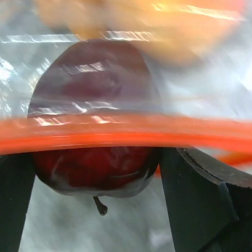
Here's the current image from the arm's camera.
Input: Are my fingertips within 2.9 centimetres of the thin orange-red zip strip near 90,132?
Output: Nope
